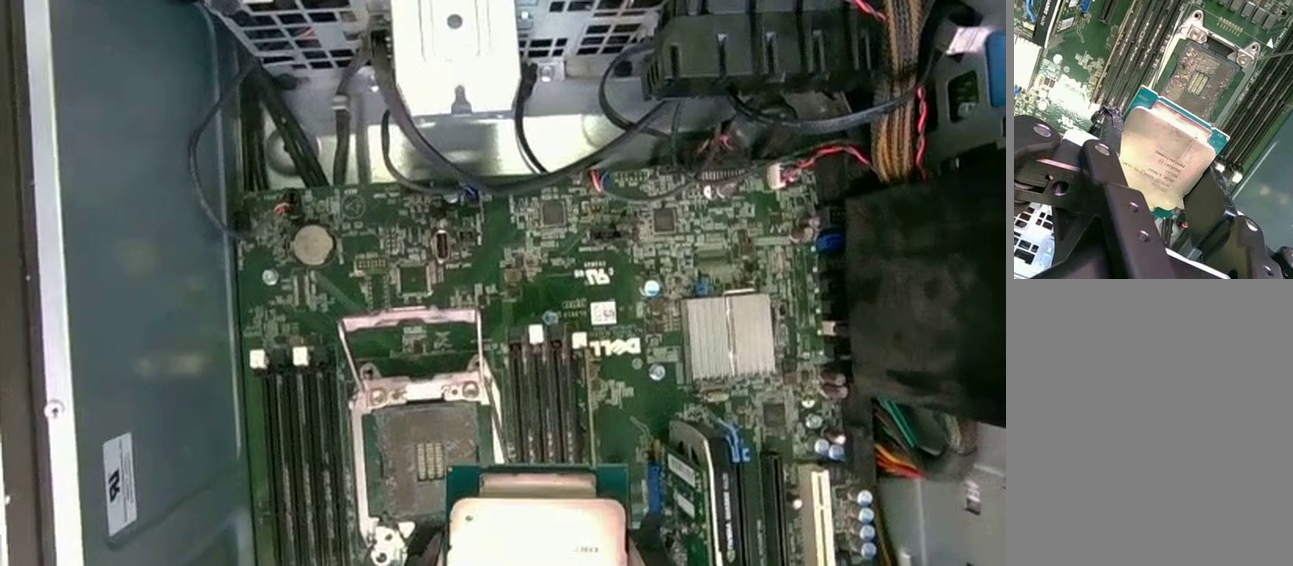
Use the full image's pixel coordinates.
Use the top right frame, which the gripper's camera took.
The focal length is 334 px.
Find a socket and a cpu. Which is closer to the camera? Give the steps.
Socket: at (1211, 65), depth ≈ 28.8 cm
Cpu: at (1164, 163), depth ≈ 15.0 cm
Comparison: 15.0 < 28.8
Answer: cpu
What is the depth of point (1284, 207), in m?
0.27
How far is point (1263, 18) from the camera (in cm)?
26.9
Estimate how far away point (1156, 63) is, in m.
0.29
